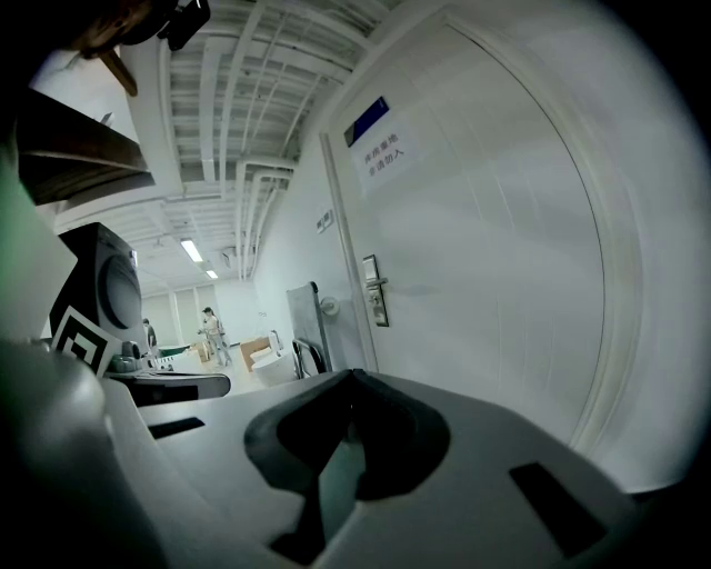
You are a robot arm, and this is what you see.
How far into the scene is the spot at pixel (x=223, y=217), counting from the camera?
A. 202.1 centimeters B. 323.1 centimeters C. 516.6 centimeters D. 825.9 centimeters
A
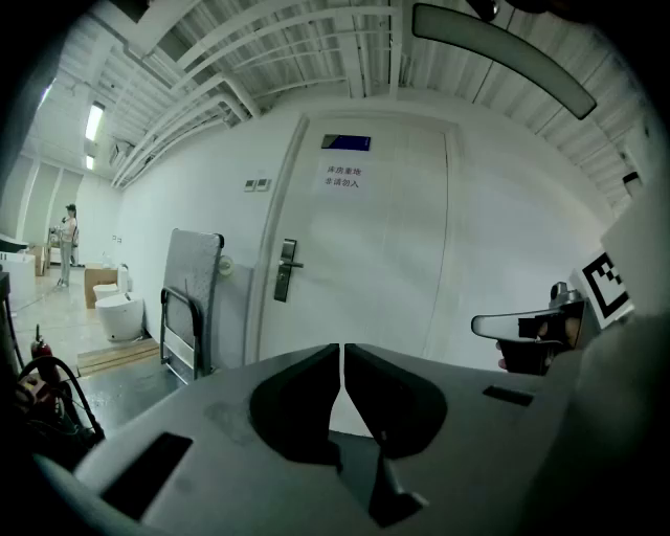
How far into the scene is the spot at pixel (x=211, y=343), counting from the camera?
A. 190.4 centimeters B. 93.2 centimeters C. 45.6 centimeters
B
